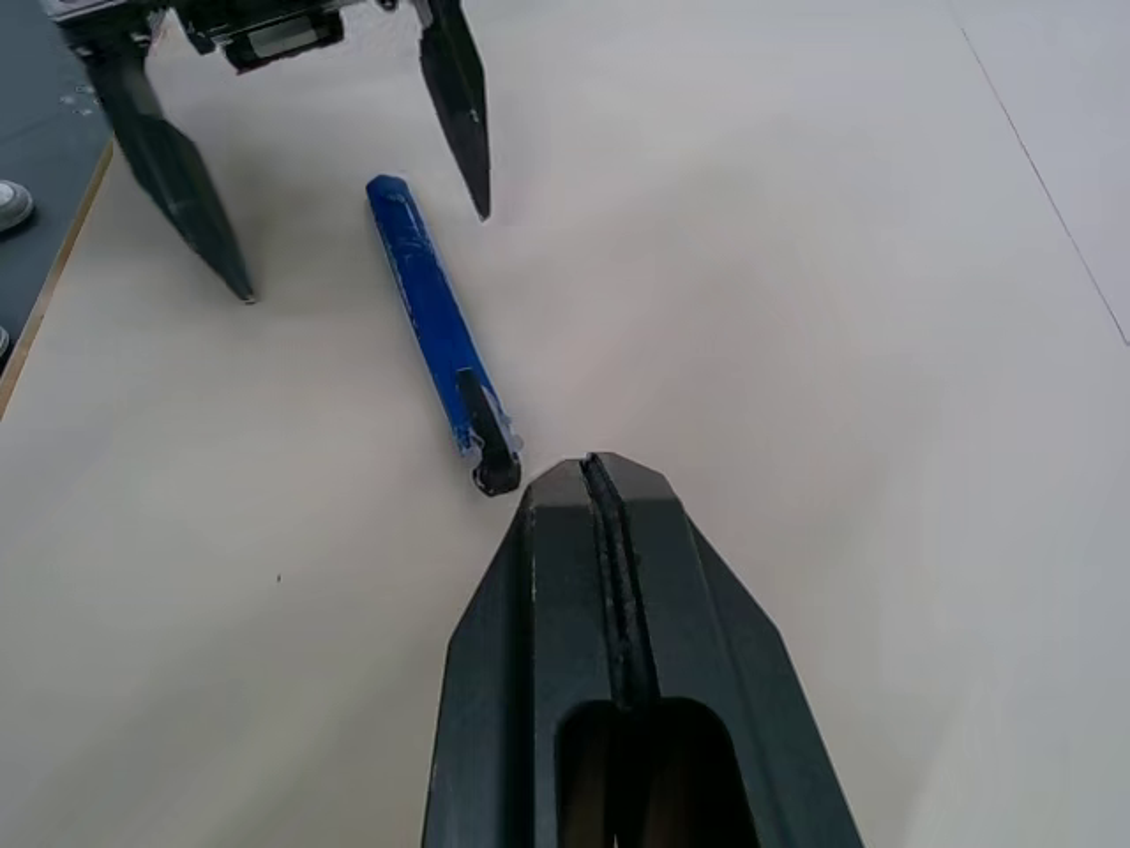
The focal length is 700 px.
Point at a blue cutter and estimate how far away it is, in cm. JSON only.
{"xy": [488, 442], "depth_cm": 17.3}
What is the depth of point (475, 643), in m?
0.065
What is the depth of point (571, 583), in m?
0.067
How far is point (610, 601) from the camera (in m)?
0.066
